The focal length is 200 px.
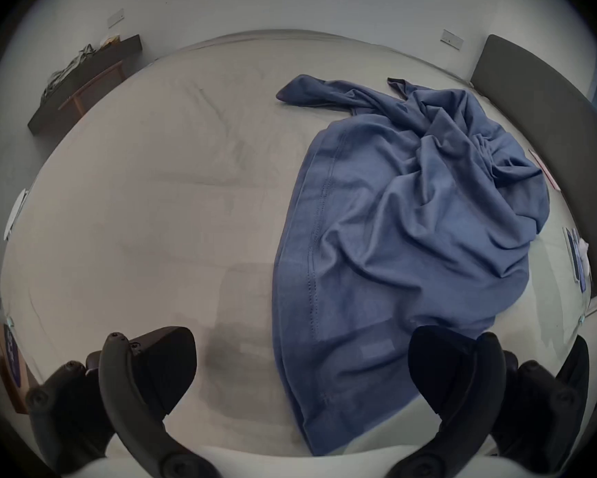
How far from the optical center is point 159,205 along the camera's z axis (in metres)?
0.133

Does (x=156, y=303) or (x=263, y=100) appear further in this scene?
(x=263, y=100)

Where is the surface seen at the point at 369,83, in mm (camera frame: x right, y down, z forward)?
(133, -296, 277)

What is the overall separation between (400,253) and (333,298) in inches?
2.15

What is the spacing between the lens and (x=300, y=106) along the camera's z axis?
206 mm

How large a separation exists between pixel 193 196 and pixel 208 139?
7.5 centimetres

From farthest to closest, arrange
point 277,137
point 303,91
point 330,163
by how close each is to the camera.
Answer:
1. point 303,91
2. point 277,137
3. point 330,163

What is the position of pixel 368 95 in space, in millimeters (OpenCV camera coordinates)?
(85, -177, 188)

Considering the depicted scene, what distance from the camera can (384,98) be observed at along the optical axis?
179 mm

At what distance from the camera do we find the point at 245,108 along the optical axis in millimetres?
201

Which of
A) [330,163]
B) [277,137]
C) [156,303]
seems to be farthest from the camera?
[277,137]

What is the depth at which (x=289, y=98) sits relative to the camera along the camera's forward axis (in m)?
0.201

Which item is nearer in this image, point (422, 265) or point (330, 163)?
point (422, 265)

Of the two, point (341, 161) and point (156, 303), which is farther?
point (341, 161)

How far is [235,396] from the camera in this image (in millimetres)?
84

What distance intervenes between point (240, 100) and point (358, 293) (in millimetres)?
267

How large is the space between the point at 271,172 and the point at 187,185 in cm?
7.2

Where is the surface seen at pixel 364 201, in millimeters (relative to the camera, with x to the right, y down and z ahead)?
(47, -27, 133)

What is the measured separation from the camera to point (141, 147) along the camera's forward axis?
0.169 metres

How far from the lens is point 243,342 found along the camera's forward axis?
3.92 inches

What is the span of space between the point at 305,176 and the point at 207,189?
7.8 cm

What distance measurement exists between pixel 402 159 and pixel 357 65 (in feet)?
1.295

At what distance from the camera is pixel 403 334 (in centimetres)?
9.8
